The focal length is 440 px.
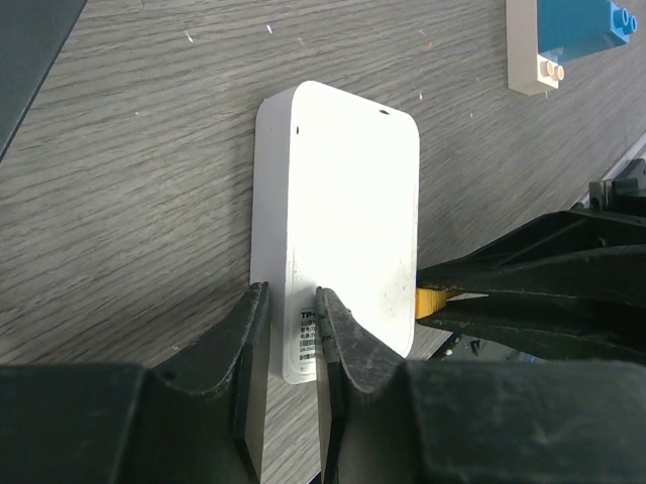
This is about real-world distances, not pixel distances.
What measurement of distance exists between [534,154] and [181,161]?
267mm

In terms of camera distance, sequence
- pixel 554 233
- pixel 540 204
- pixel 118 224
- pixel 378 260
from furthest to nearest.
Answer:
pixel 540 204
pixel 554 233
pixel 378 260
pixel 118 224

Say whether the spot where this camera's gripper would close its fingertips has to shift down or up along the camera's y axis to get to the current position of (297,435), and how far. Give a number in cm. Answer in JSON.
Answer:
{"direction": "down", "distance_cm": 5.9}

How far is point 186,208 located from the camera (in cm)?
14.1

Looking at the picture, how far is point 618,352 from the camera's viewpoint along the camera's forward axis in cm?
15.8

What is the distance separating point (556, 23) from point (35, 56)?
28.3 cm

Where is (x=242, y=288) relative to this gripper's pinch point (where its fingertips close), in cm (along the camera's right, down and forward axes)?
(-1.8, -0.2, 0.7)

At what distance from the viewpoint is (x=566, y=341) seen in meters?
0.17

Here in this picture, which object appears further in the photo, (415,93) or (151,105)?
(415,93)

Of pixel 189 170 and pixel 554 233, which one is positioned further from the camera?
pixel 554 233

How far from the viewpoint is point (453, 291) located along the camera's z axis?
0.682 feet

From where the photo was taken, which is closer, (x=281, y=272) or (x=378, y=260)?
(x=281, y=272)

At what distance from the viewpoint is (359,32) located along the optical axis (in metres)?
0.20

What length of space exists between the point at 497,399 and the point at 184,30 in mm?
146

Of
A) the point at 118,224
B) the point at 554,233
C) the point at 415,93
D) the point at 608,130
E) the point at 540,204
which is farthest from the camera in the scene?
the point at 608,130

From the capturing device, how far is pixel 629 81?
471 mm

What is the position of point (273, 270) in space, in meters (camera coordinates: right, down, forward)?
(-0.017, 0.010, 0.147)

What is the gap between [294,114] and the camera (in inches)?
5.60

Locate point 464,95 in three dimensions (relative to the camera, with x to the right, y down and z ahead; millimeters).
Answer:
(81, -84, 255)

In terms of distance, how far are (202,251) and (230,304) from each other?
0.02 m

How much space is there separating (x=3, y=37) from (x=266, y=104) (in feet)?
0.27

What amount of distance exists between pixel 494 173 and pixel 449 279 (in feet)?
0.37

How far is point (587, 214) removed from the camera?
0.19 meters

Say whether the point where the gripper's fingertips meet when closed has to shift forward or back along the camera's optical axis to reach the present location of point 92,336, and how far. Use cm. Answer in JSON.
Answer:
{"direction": "back", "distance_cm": 2.8}

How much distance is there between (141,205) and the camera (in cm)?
13.1

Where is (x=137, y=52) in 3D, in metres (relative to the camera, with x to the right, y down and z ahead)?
(-0.057, -0.058, 0.130)

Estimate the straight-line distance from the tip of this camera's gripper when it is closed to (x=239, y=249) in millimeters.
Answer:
26
